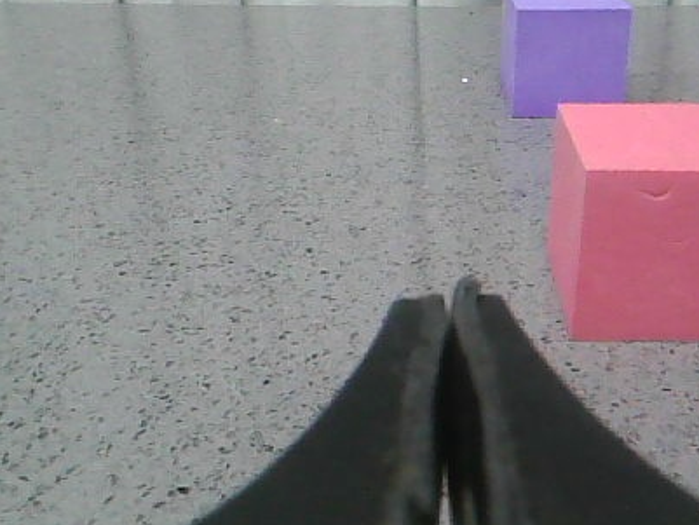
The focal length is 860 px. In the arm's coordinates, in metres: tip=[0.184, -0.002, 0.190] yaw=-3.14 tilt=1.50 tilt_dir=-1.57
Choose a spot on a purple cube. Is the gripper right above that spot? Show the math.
Purple cube: at (567, 35)
Where the gripper would land: below the image
Offset right in the image ≈ 0.068 m
Offset up in the image ≈ 0.339 m
Image right, in the arm's axes = (cos(yaw), sin(yaw)) = (cos(-3.14), sin(-3.14)) = (-1.000, -0.002)
Image up, in the arm's axes = (-sin(yaw), cos(yaw)) = (0.002, -1.000)
Move = offset right · image right + offset up · image up = 0.068 · (-1.000, -0.002) + 0.339 · (0.002, -1.000) = (-0.067, -0.339) m
New position = tip + move = (0.184, -0.002) + (-0.067, -0.339) = (0.117, -0.341) m
Length of the move = √((-0.067)² + (-0.339)²) = 0.346 m
Lined up (within 0.02 m)? 0.346 ≥ 0.02, so no
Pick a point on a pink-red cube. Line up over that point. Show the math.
Pink-red cube: at (666, 189)
Where the gripper would land: below the image
Offset right in the image ≈ 0.068 m
Offset up in the image ≈ 0.136 m
Image right, in the arm's axes = (cos(yaw), sin(yaw)) = (cos(-3.14), sin(-3.14)) = (-1.000, -0.002)
Image up, in the arm's axes = (-sin(yaw), cos(yaw)) = (0.002, -1.000)
Move = offset right · image right + offset up · image up = 0.068 · (-1.000, -0.002) + 0.136 · (0.002, -1.000) = (-0.068, -0.136) m
New position = tip + move = (0.184, -0.002) + (-0.068, -0.136) = (0.116, -0.138) m
Length of the move = √((-0.068)² + (-0.136)²) = 0.152 m
Lined up before moving (within 0.02 m)? 0.152 ≥ 0.02, so no
